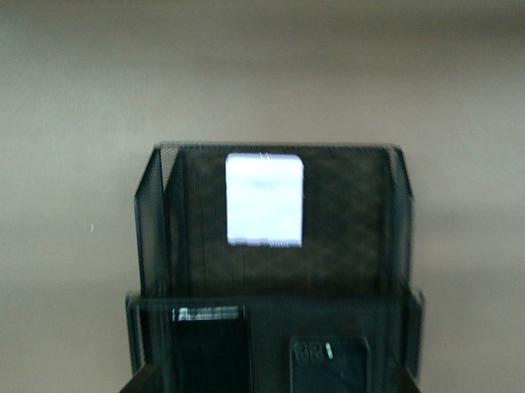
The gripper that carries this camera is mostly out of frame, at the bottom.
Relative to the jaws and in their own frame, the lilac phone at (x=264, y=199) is 0.027 m left, 0.072 m up and 0.227 m forward.
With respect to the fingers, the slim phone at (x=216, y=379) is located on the left.
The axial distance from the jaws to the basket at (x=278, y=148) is 0.300 m.
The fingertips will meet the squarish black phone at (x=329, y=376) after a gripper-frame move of 0.035 m right, 0.088 m down and 0.174 m forward.
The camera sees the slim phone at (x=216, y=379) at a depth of 0.345 m.
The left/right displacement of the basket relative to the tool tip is 0.018 m left.
